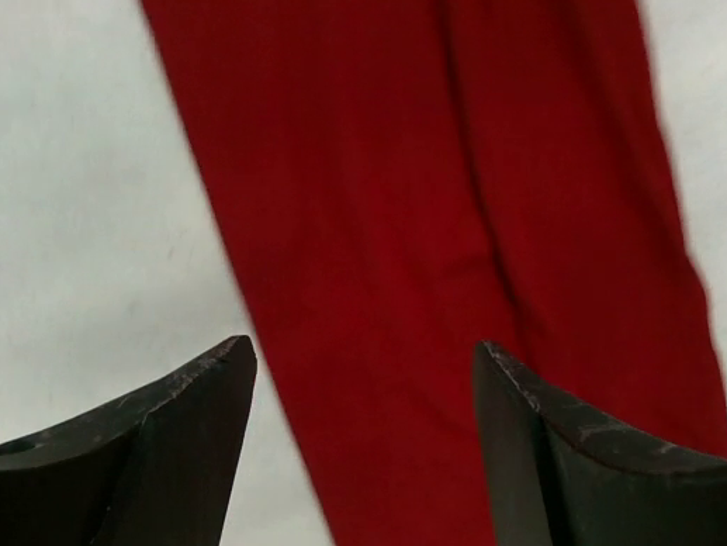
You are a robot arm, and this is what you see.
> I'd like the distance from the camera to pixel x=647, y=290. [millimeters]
299 mm.
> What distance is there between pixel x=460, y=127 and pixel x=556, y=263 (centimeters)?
8.8 cm.
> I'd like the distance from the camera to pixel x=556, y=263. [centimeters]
29.0 cm.
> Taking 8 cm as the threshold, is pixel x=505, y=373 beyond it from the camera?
Yes.
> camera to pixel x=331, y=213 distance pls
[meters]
0.270 m.
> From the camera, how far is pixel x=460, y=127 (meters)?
0.276 m.
